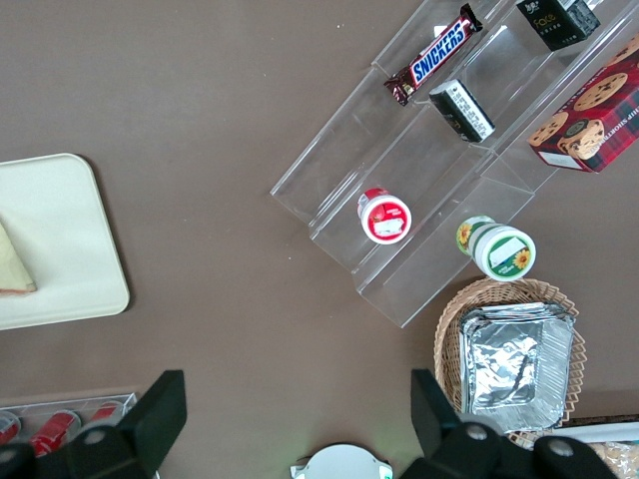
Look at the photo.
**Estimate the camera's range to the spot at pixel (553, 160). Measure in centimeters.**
48.0 centimeters.

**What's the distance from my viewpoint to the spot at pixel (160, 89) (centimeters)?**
54.1 centimeters.

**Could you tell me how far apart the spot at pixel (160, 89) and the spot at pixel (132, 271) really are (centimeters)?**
27.5 centimeters.

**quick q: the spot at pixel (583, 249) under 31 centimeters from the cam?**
No.

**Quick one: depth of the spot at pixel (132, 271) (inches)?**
24.2 inches.

